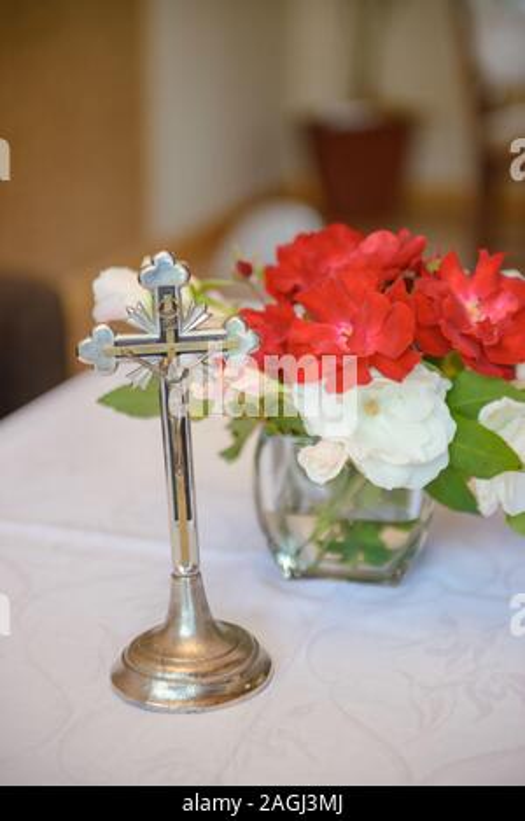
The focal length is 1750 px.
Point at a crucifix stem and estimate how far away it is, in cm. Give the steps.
Pixel: (179, 478)
Opposite edges: (172, 382), (186, 575)
Span in pixels = sqrt((186 - 172)^2 + (575 - 382)^2) = 194 px
Actual span ≈ 10.5 cm
Distance = focal length * actual span / span in pixels = 1750 * 10.5 / 194 = 94.7 cm
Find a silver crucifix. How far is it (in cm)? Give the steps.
Pixel: (188, 627)
Opposite edges: (163, 252), (195, 708)
Span in pixels = sqrt((195 - 163)^2 + (708 - 252)^2) = 457 px
Actual span ≈ 25.2 cm
Distance = focal length * actual span / span in pixels = 1750 * 25.2 / 457 = 96.5 cm
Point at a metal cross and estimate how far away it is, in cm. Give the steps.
Pixel: (174, 375)
Opposite edges: (163, 252), (188, 575)
Span in pixels = sqrt((188 - 163)^2 + (575 - 252)^2) = 324 px
Actual span ≈ 17.0 cm
Distance = focal length * actual span / span in pixels = 1750 * 17.0 / 324 = 91.8 cm
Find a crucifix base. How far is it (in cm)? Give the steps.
Pixel: (191, 659)
Opposite edges: (112, 674), (259, 645)
Span in pixels = sqrt((259 - 112)^2 + (674 - 645)^2) = 150 px
Actual span ≈ 8.4 cm
Distance = focal length * actual span / span in pixels = 1750 * 8.4 / 150 = 98.0 cm
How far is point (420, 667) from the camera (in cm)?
102.2
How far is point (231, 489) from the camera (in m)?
1.30
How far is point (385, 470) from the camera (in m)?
1.00
